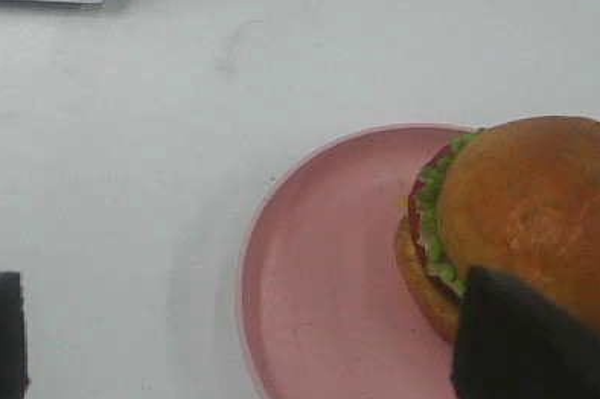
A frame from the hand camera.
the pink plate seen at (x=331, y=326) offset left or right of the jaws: Right 0.050 m
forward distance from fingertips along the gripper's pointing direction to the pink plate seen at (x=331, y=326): 0.217 m
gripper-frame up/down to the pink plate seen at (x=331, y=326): Down 0.155 m
